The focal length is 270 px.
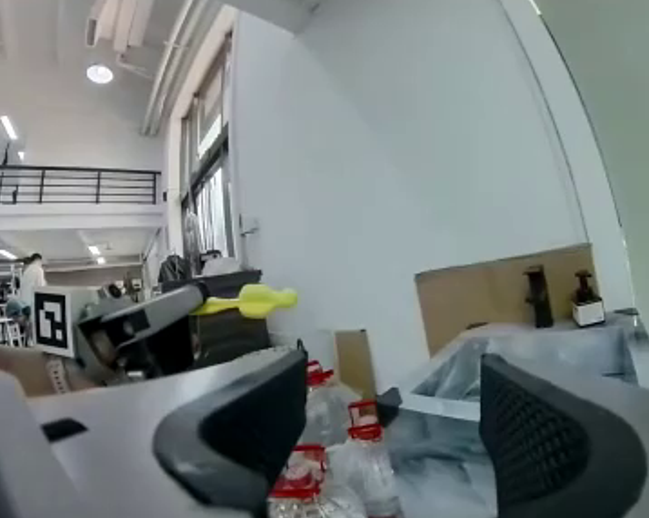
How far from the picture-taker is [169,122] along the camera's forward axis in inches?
200.54

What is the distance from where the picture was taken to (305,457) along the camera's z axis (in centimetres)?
64.1

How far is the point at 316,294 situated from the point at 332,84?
3.722ft

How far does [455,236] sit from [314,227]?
804mm

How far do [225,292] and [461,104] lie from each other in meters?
1.286

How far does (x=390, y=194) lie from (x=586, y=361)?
0.881 m

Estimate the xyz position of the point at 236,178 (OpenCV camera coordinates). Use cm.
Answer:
(-75.8, -66.1, 228.1)

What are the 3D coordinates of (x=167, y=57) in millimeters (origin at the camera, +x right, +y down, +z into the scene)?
(-2771, -3162, 3708)

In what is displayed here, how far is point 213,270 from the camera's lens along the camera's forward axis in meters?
1.329

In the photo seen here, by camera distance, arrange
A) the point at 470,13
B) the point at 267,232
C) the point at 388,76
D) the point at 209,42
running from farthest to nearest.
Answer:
the point at 209,42 > the point at 267,232 > the point at 388,76 > the point at 470,13

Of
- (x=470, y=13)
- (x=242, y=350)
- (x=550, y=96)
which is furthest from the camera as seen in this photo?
(x=242, y=350)

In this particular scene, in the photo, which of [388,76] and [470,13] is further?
[388,76]

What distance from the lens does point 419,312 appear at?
3.327 feet

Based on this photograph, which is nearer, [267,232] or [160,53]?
[267,232]

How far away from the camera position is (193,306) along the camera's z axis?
285 mm

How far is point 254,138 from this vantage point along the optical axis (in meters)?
1.989

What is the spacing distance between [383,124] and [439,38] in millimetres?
422

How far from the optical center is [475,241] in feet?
2.658

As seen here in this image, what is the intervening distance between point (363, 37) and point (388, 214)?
2.995 ft

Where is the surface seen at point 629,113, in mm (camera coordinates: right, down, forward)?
(961, -460, 457)

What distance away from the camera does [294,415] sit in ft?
0.302

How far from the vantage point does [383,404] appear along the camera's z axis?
480mm

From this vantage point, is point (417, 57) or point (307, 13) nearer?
point (417, 57)
